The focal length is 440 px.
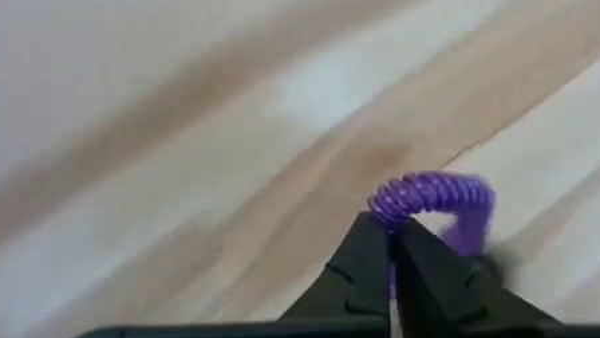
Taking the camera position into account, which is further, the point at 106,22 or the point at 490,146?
the point at 490,146

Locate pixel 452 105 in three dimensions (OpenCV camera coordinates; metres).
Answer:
(0.060, -0.025, 0.165)

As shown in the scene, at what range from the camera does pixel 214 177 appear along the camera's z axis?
157 mm

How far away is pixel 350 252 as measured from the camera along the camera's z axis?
8.3 centimetres

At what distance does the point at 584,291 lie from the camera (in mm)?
198

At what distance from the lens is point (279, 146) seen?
158mm

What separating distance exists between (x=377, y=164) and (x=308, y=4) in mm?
63

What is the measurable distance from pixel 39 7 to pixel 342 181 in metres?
0.11

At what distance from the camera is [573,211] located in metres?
0.19

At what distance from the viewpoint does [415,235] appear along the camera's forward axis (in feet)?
0.30

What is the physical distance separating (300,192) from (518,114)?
96 millimetres

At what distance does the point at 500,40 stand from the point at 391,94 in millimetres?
50

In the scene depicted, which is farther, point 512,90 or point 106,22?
point 512,90

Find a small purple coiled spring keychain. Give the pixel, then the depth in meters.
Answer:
(433, 203), 0.097 meters

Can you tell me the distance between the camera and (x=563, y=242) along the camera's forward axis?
18.9cm

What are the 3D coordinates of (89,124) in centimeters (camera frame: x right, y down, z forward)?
(-6.6, -1.4, 14.7)

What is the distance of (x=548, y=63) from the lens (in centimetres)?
16.8
